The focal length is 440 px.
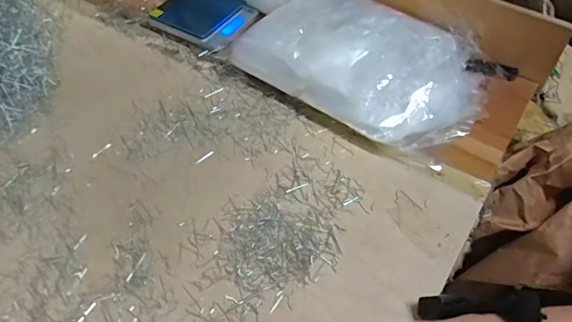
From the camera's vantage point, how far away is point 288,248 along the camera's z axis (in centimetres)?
43.6

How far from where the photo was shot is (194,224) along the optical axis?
17.87 inches

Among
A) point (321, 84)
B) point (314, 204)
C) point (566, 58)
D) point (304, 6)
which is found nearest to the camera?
point (314, 204)

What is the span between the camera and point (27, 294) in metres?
0.409

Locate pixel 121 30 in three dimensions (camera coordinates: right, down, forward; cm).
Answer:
(-23.0, -18.2, 65.3)

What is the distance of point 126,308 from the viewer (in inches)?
15.72

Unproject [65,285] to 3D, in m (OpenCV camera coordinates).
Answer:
(-0.201, 0.115, 0.414)

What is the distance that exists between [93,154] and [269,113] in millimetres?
207

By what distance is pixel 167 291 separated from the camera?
1.345ft

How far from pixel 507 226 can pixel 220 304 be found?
35.9cm

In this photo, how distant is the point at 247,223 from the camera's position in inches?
17.86

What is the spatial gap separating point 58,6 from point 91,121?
25.4cm

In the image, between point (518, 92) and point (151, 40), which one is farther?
point (151, 40)

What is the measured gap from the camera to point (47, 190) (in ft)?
1.576

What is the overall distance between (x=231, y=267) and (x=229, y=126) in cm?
18.5

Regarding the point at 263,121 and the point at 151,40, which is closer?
the point at 263,121

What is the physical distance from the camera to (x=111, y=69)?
602 millimetres

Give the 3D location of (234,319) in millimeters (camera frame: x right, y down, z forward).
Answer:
(-45, 142, 392)

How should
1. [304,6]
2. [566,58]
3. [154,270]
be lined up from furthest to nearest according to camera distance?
[566,58] > [304,6] > [154,270]

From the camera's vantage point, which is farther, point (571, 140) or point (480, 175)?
point (571, 140)

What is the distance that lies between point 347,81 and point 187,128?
0.646 feet

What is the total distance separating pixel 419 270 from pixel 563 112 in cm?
44.5

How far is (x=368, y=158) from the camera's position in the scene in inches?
19.97
